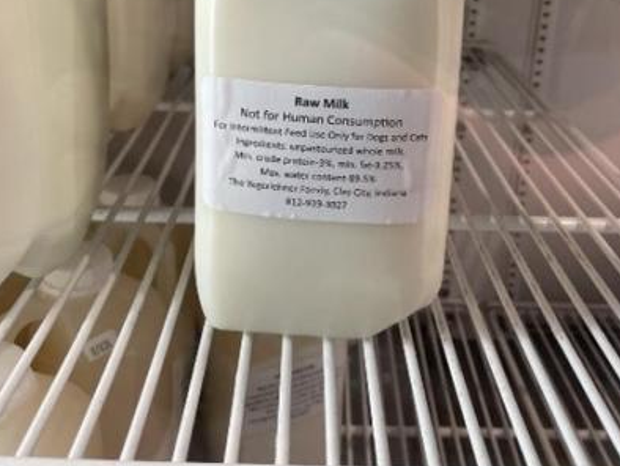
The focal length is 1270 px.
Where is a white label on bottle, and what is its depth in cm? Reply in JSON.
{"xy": [315, 150], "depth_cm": 45.1}
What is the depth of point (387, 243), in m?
0.462
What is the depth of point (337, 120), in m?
0.447
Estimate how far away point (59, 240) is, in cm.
51.7
